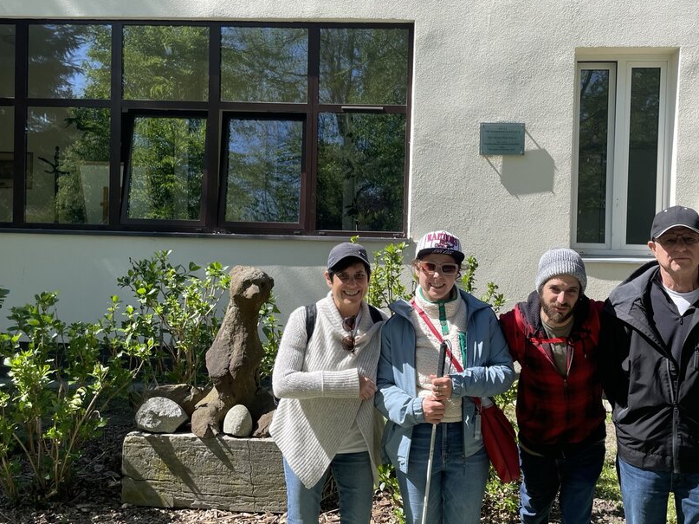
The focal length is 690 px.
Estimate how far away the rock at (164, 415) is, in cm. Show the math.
Edge pixels: (135, 415), (188, 415)
Physical span ≈ 31.0 cm
Apparent span = 188 − 135 = 53 px
Distance from the camera = focal length × physical span / apparent span = 690 × 31.0 / 53 = 403.6 cm
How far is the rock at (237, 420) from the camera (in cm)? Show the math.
Edge pixels: (237, 404), (237, 437)
Physical span ≈ 18.9 cm
Apparent span = 437 − 404 = 33 px
Distance from the camera = focal length × physical span / apparent span = 690 × 18.9 / 33 = 395.2 cm
